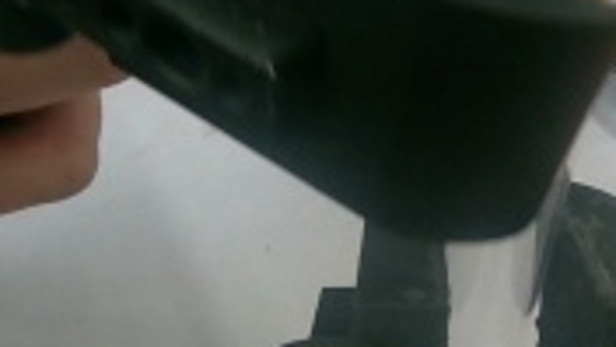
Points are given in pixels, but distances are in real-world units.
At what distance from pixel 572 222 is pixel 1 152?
10.1 centimetres

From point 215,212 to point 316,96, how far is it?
223 millimetres

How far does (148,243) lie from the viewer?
0.897ft

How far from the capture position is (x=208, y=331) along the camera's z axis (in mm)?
241

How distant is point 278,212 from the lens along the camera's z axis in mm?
272

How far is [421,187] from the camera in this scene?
58 millimetres

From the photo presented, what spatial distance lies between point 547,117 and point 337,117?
0.016 m

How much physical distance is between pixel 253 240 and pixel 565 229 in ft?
0.607

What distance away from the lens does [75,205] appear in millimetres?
295

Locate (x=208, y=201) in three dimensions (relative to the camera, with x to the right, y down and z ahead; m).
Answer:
(-0.034, 0.011, 0.283)

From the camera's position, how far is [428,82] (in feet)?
0.170

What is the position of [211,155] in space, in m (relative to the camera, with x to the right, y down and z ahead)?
(-0.035, -0.006, 0.300)

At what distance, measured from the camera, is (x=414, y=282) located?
7.9 cm

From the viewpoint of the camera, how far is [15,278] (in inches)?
10.82

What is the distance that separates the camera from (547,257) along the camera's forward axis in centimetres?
8.8

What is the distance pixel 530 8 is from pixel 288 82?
0.061 ft

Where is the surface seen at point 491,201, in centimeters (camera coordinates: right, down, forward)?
(1.4, 0.2, 5.8)
